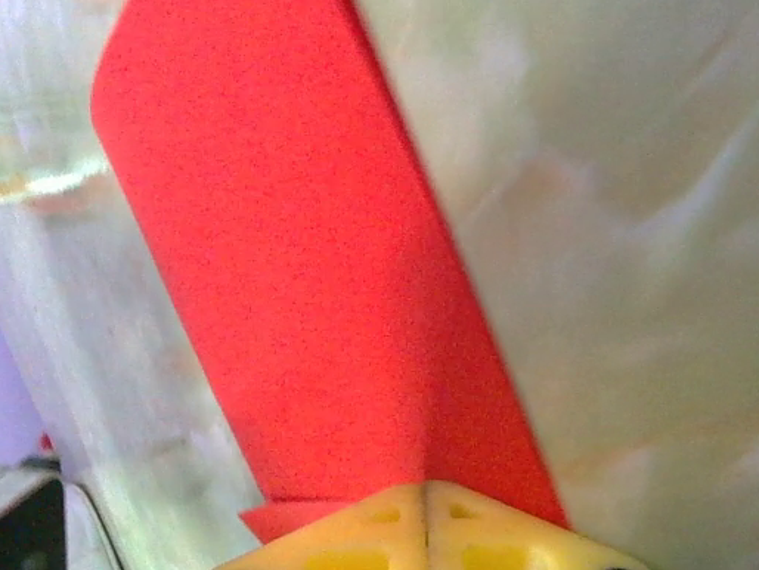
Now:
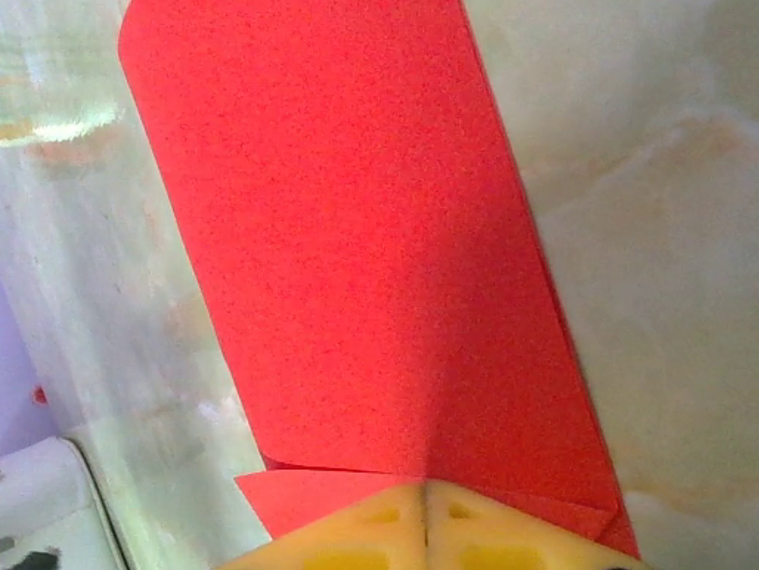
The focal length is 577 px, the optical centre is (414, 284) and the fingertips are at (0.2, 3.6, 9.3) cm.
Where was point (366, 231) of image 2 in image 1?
[330, 263]
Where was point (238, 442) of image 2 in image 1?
[238, 478]
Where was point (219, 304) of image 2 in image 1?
[203, 342]
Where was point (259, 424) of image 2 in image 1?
[254, 459]
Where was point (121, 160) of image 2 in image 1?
[106, 208]
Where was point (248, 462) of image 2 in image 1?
[249, 498]
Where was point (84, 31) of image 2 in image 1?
[66, 93]
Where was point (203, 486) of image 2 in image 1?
[207, 522]
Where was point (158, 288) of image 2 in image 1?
[148, 329]
